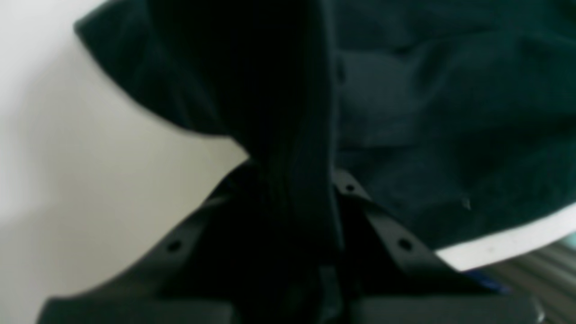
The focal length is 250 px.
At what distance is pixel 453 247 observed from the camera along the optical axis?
0.522 feet

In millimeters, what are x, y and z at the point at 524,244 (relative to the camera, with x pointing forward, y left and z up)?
(162, -156, -53)

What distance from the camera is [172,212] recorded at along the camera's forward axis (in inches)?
6.80

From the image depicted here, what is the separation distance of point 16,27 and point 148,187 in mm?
135

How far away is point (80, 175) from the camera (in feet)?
0.556

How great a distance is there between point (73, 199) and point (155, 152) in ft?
0.229

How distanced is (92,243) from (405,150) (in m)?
0.229

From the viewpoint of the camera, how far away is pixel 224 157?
0.168 meters

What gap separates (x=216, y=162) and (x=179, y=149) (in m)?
0.027

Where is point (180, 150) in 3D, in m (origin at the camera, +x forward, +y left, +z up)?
(0.168, 0.077, 0.010)

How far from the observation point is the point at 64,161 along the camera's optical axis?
0.168m

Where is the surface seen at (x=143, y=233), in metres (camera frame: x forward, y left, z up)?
(0.175, 0.107, -0.050)

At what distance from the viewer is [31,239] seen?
0.574 feet

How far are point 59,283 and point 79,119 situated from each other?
0.124 meters

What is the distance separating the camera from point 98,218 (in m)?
0.173

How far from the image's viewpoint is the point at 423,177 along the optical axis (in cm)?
15.8

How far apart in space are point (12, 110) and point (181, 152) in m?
0.118

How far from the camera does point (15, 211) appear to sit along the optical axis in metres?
0.172
